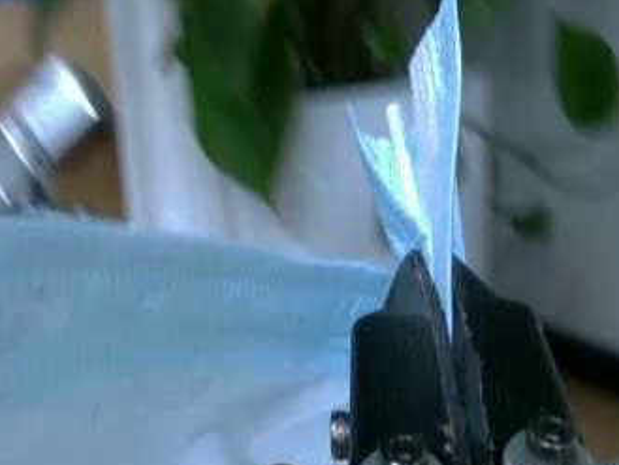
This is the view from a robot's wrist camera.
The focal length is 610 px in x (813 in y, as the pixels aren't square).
point (343,27) depth estimate:
661 mm
range point (281,191) to point (527,68):
482 mm
point (503,83) depth from viewpoint:
991 mm
viewer distance to point (571,290):
956 mm
farther-by point (527,68) vs point (281,191):
253 mm
